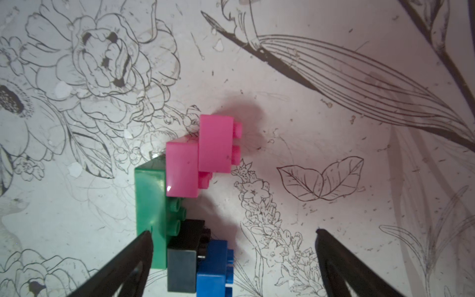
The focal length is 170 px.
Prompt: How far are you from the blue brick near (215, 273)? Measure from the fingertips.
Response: 37 millimetres

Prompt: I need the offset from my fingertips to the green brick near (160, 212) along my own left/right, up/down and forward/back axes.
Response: left 46 millimetres, up 6 millimetres, forward 13 millimetres

